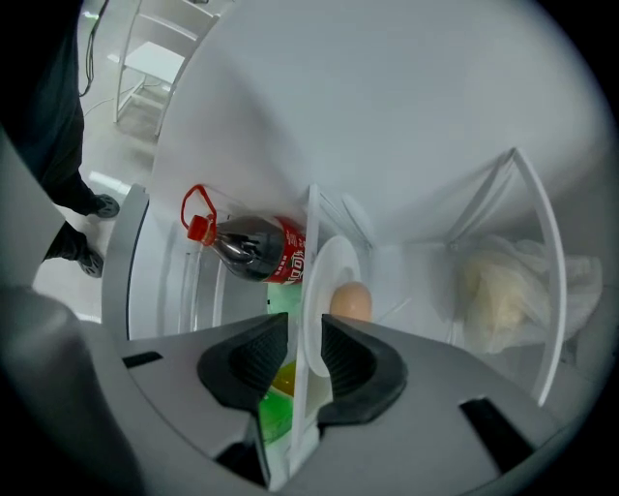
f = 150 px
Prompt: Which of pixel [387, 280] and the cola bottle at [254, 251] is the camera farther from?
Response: My answer is pixel [387, 280].

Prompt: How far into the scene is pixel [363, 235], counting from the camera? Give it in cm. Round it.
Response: 29 centimetres or so.

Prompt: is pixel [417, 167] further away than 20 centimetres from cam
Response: No

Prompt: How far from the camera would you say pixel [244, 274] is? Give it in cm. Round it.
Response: 18 centimetres, roughly.

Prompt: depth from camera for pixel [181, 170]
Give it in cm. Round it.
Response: Roughly 12 centimetres.

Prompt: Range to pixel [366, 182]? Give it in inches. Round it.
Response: Pixel [366, 182] sits about 5 inches away.

